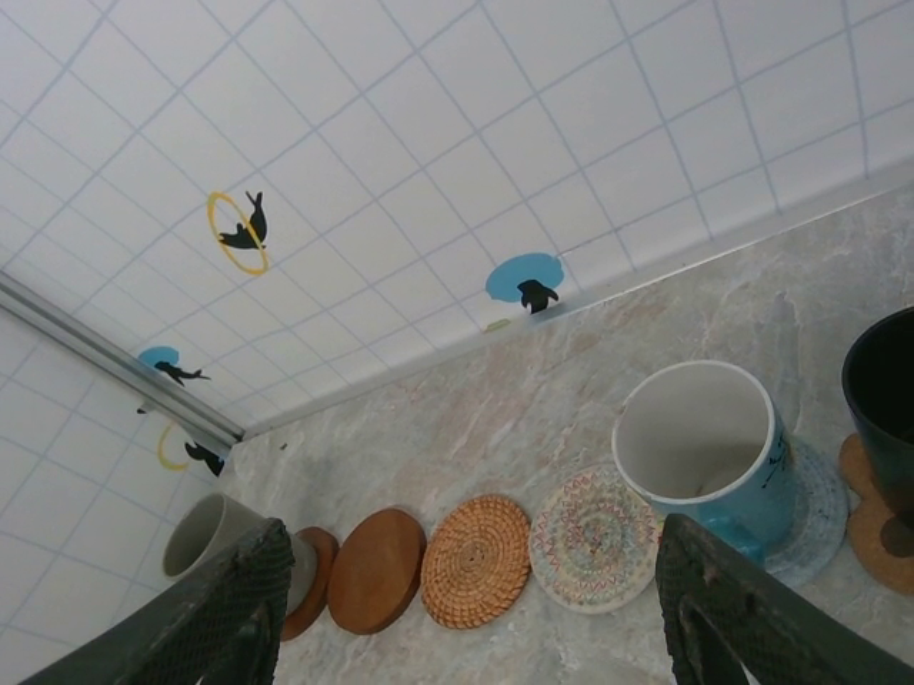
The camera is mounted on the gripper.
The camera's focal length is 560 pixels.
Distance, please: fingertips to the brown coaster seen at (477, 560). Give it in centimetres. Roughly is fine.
37 centimetres away.

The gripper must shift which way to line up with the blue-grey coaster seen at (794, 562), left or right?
Right, no doubt.

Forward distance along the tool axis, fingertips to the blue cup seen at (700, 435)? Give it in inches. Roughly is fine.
Approximately 8 inches.

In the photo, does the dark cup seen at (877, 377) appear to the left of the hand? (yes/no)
No

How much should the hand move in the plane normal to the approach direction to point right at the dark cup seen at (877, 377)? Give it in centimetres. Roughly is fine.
To center the dark cup seen at (877, 377) on the tool axis, the gripper moves 20 centimetres right and 6 centimetres down.

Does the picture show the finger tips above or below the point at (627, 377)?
In the picture, the finger tips are below the point at (627, 377).

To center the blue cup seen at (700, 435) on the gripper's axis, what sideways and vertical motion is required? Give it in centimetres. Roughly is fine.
To center the blue cup seen at (700, 435) on the tool axis, the gripper moves 14 centimetres right and 12 centimetres down.

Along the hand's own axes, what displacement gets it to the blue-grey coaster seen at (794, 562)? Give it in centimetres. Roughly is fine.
It's 18 centimetres right, 17 centimetres down and 16 centimetres forward.

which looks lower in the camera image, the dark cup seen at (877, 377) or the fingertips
In the camera image, the fingertips appear lower than the dark cup seen at (877, 377).

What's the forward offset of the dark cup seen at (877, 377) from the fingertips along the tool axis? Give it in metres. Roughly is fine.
Still 0.17 metres.

